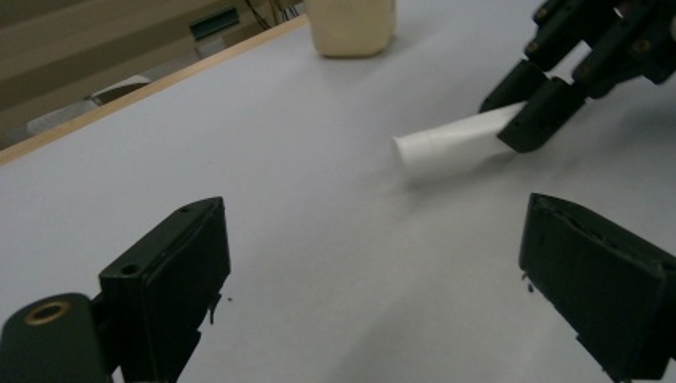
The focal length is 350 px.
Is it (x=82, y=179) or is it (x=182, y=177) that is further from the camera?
(x=82, y=179)

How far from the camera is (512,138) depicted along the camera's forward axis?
18.5cm

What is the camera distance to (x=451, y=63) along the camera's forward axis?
327mm

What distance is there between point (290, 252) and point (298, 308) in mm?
35

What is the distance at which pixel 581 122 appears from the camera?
23.6 cm

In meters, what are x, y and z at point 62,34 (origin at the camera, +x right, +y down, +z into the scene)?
(-0.879, -0.502, 1.094)

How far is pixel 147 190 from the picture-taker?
0.26m

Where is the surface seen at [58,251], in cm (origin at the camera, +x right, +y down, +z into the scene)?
(-18.6, 3.9, 22.8)

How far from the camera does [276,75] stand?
367 millimetres

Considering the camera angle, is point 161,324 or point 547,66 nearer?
point 161,324

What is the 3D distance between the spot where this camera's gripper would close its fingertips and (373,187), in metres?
0.11

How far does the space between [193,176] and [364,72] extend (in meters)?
0.19

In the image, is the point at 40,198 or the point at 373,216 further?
the point at 40,198

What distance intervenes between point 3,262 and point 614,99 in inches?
17.20

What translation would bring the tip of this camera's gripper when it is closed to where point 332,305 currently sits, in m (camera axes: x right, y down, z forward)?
(-0.013, 0.048, 0.056)

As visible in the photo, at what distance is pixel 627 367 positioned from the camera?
63mm

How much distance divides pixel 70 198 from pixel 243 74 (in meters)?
0.21

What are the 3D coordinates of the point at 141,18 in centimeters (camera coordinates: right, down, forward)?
(-70.1, -61.5, 121.8)

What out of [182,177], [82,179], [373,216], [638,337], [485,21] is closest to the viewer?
[638,337]

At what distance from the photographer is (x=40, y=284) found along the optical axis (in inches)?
8.21

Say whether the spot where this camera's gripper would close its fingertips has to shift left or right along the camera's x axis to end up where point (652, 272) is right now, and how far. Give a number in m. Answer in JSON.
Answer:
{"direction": "right", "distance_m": 0.043}

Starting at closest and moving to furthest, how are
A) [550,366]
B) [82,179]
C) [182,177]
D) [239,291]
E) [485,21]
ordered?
[550,366] → [239,291] → [182,177] → [82,179] → [485,21]

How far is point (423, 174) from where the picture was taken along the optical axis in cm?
19.5

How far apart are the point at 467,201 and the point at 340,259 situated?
0.08 metres

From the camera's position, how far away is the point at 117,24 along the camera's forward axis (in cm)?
117.9

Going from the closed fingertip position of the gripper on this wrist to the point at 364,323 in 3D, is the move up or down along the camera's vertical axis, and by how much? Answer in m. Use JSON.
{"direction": "down", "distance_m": 0.053}

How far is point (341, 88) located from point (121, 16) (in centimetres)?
124.1
